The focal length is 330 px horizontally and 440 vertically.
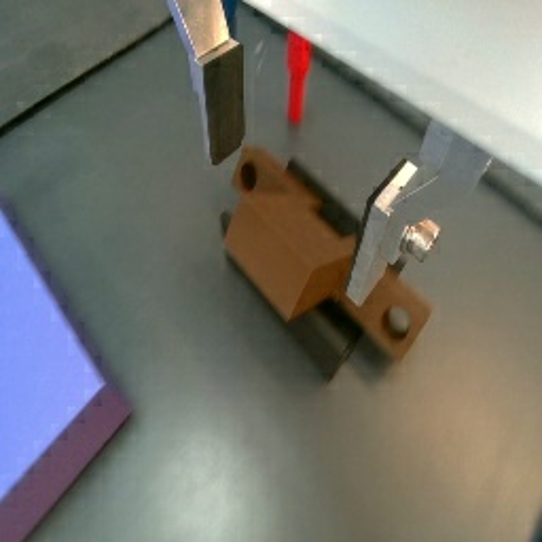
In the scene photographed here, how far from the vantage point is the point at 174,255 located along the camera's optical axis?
0.993 feet

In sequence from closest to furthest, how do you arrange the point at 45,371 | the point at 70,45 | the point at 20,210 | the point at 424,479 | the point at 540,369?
1. the point at 45,371
2. the point at 424,479
3. the point at 540,369
4. the point at 20,210
5. the point at 70,45

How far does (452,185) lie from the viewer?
0.092 meters

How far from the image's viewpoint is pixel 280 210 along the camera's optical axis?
0.221 m

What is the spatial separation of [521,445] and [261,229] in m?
0.221

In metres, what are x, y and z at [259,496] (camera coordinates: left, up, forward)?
(0.004, -0.114, 0.225)

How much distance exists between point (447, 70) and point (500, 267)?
0.295m

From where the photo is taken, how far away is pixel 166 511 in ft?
0.728

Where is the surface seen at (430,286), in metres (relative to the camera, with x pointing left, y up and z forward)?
(-0.145, -0.009, 0.288)

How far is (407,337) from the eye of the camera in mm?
228

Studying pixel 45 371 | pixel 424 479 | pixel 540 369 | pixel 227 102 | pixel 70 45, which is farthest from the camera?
pixel 70 45

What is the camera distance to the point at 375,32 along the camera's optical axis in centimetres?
6.7

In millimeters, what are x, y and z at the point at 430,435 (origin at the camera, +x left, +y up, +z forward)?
(-121, -88, 239)

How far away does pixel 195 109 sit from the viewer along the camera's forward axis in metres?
0.381

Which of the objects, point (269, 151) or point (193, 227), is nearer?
point (193, 227)

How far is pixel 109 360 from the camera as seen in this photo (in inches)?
10.38

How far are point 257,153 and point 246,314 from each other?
0.105 m

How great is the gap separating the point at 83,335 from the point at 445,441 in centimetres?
27.3

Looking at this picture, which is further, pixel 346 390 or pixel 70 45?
pixel 70 45

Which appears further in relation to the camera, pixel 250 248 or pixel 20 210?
pixel 20 210

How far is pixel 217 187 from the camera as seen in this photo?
0.334 m

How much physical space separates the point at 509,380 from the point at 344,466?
142 mm

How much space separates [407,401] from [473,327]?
0.260 ft
